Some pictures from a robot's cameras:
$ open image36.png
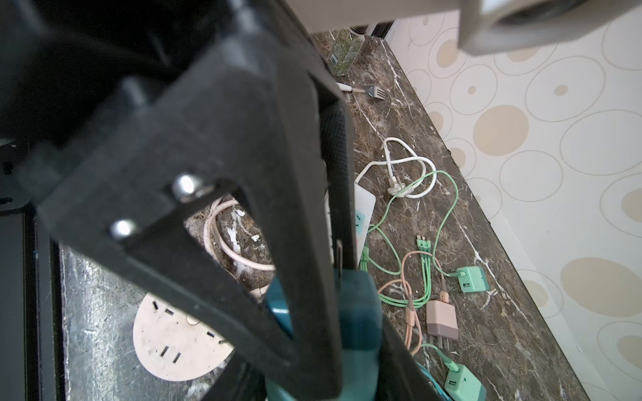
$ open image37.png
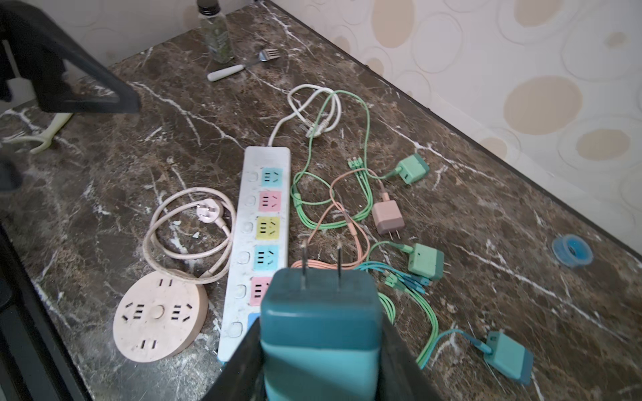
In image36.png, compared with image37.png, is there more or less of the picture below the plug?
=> less
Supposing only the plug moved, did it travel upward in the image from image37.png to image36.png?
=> no
